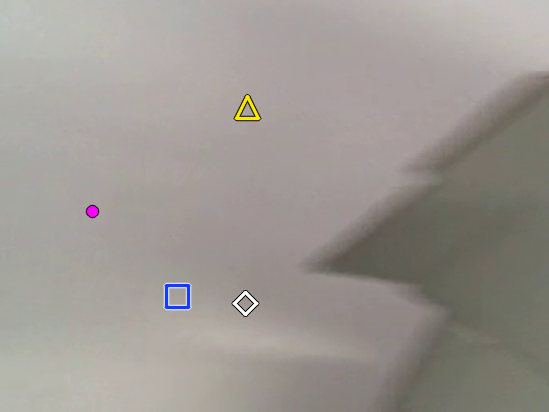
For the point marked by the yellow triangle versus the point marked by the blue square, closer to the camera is the point marked by the blue square.
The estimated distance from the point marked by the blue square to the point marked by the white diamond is 2.6 centimeters.
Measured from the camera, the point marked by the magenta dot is 24.5 centimeters away.
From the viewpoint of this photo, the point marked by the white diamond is 24.7 centimeters away.
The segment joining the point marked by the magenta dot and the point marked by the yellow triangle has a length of 7.9 centimeters.
